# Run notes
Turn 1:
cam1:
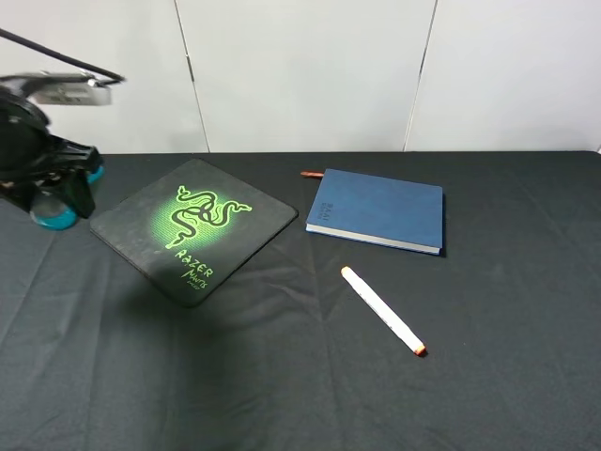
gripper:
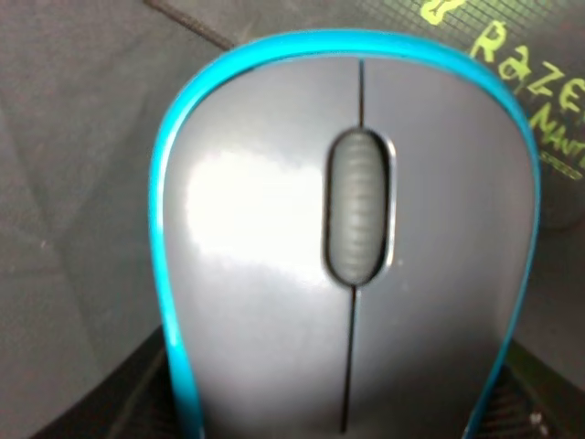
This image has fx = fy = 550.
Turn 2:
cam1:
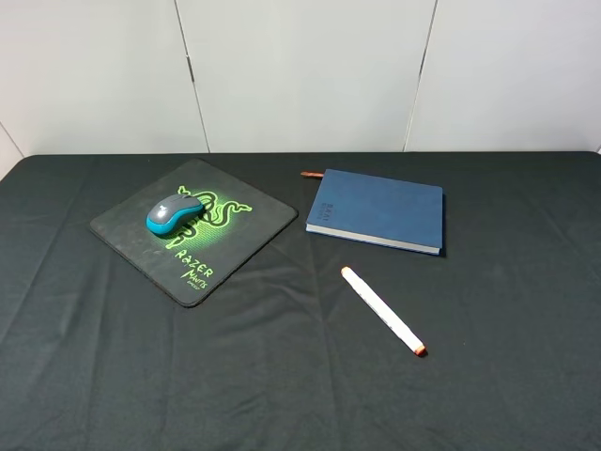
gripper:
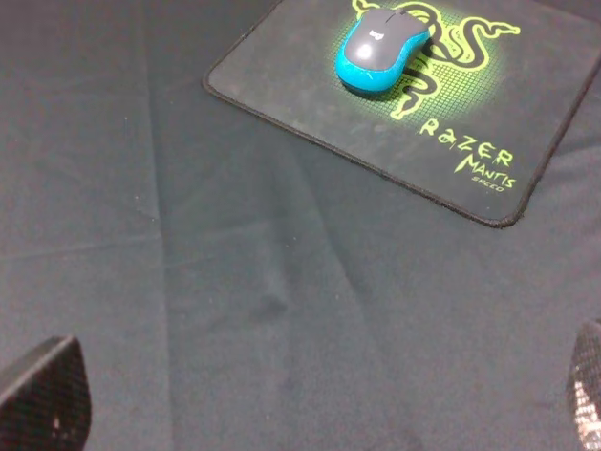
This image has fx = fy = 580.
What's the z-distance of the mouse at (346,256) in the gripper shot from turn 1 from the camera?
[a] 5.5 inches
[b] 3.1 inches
b
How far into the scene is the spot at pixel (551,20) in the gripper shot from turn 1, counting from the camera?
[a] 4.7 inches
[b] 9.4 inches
b
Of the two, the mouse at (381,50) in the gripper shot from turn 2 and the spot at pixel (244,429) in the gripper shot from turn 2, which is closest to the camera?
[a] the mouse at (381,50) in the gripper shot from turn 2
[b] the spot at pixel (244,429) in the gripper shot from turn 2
b
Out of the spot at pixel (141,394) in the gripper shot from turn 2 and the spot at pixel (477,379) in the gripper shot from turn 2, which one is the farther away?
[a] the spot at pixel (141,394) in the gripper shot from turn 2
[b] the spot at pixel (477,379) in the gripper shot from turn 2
b
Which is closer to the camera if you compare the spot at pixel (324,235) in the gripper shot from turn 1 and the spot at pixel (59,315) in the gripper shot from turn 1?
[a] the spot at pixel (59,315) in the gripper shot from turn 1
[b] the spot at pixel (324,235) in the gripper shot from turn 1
b
